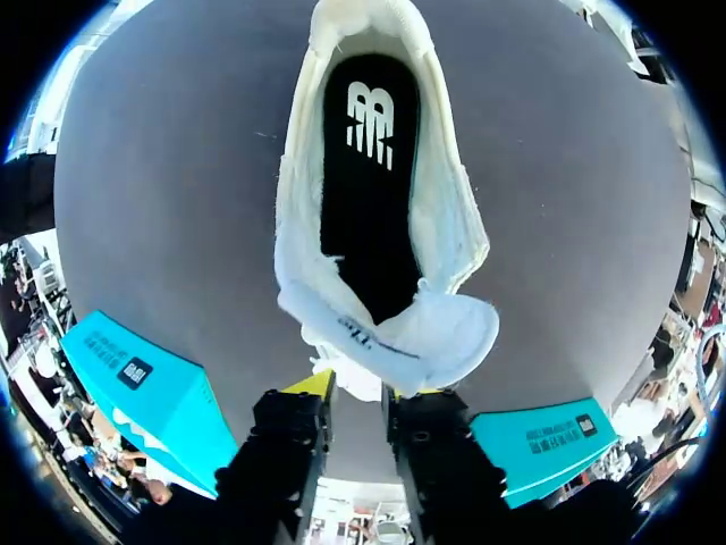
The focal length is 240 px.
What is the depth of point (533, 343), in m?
0.233
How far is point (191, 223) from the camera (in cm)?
19.8
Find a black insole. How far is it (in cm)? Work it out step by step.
Location: (369, 182)
Endpoints: (323, 188), (410, 188)
Size in the image = 410 - 323 = 87 px
Actual size ≈ 5.6 cm
Depth = focal length * actual size / size in the image = 240 * 5.6 / 87 = 15.4 cm
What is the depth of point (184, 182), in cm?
18.2
